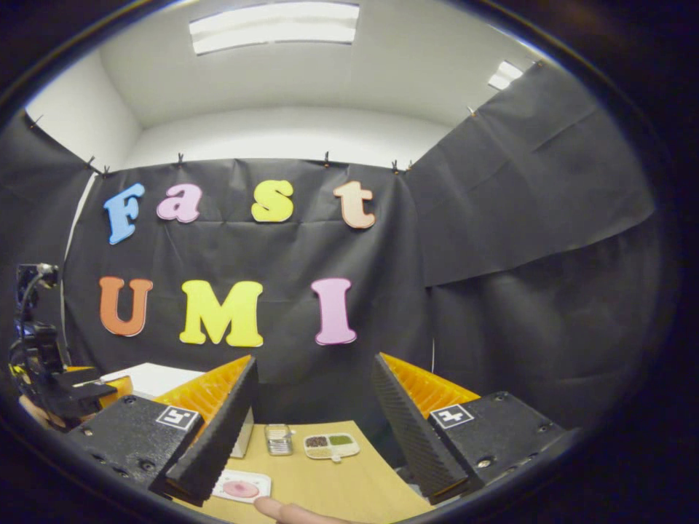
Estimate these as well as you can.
Report the depth value at the spot at pixel (315, 231). I need it in centimetres.
102.3 cm
How far does the spot at pixel (434, 124) lie from the point of view of this shot? I need it in centimetres.
215.3 cm
The spot at pixel (461, 210) closer than 40 cm to the lens? Write 1 for yes and 0 for no.
0
Find the distance between the spot at pixel (142, 367) and the camera. I need it in centimetres.
49.9 cm
What's the depth to the spot at pixel (252, 94)? I need it in centimetres.
151.1 cm
Distance, the spot at pixel (258, 250) to the spot at pixel (434, 124)? I need it in centimetres.
257.3 cm
Estimate the camera's range to the spot at pixel (418, 126). I need it in centimetres.
203.6 cm
What's the z-distance of the spot at pixel (258, 250) from the camera? I need it in centimetres.
92.8 cm
